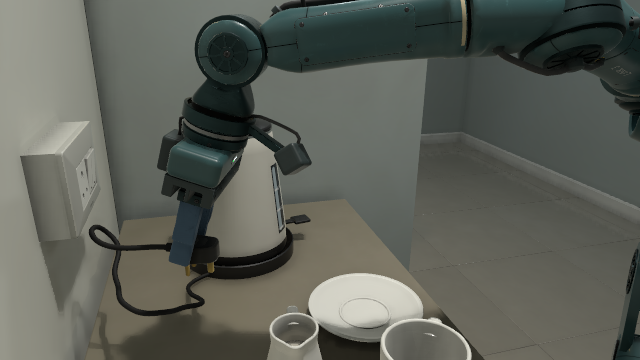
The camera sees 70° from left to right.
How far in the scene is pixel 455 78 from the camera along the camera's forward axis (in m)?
4.32

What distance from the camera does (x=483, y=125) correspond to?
4.19m

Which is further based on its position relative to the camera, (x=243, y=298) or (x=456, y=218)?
(x=456, y=218)

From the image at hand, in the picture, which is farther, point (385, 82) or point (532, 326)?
point (532, 326)

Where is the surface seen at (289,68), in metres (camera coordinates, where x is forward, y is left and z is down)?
(0.405, 0.027, -0.098)

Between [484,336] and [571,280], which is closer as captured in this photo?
[484,336]

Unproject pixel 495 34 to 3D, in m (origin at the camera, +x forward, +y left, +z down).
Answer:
(0.381, -0.146, -0.121)

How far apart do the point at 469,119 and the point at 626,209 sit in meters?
1.79

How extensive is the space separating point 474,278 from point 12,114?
2103 mm

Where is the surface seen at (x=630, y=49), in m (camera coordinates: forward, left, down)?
(0.446, -0.302, -0.127)

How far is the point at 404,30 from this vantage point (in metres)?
0.39

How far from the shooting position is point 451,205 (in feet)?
9.92

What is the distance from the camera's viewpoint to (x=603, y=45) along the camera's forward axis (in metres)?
0.39

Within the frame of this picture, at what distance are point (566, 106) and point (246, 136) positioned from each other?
11.065ft

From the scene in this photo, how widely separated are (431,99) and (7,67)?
13.689 feet

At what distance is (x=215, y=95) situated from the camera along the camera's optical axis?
0.41 meters

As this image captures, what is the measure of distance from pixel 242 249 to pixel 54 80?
33.3 cm

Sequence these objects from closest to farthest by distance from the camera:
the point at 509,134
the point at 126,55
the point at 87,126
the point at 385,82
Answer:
the point at 87,126, the point at 126,55, the point at 385,82, the point at 509,134

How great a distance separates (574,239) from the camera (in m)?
2.58

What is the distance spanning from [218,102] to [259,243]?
0.33 metres

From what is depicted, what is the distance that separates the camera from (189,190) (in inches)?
16.17

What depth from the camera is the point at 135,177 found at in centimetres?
90.1

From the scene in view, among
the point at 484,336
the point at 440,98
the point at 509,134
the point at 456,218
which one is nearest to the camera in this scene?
the point at 484,336
